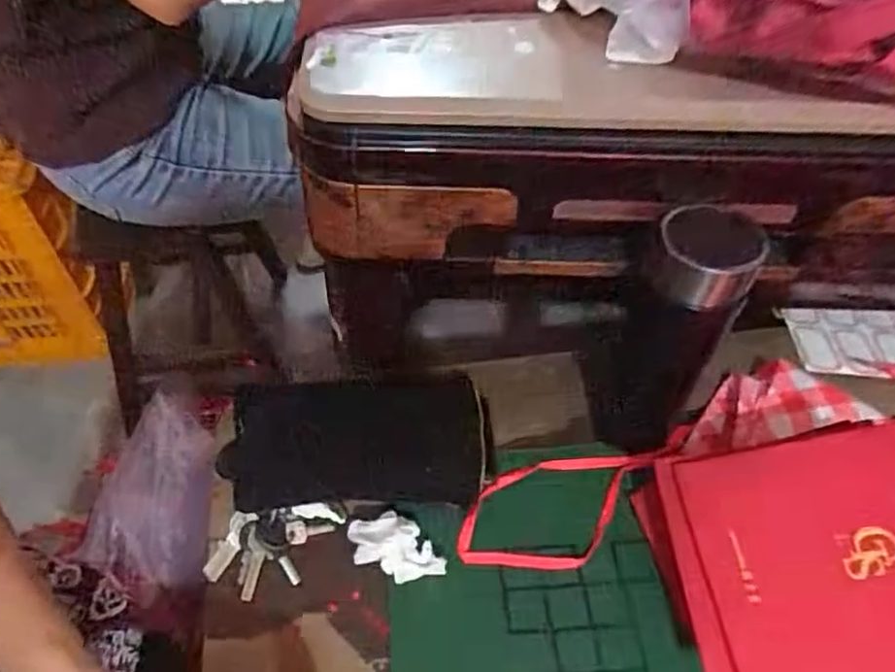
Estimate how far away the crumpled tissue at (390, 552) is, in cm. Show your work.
Endpoints: (352, 560), (446, 560)
Real span ≈ 6.7 cm
Span in pixels = 446 - 352 = 94 px
Focal length ≈ 630 px
Depth = focal length × real span / span in pixels = 630 × 6.7 / 94 = 44.9 cm
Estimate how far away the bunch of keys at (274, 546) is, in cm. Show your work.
Endpoints: (203, 572), (346, 513)
Real span ≈ 11.4 cm
Span in pixels = √((346 - 203)² + (572 - 513)²) = 155 px
Depth = focal length × real span / span in pixels = 630 × 11.4 / 155 = 46.3 cm
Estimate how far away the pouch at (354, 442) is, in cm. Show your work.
Endpoints: (220, 449), (493, 442)
Real span ≈ 21.8 cm
Span in pixels = √((493 - 220)² + (449 - 442)²) = 273 px
Depth = focal length × real span / span in pixels = 630 × 21.8 / 273 = 50.3 cm
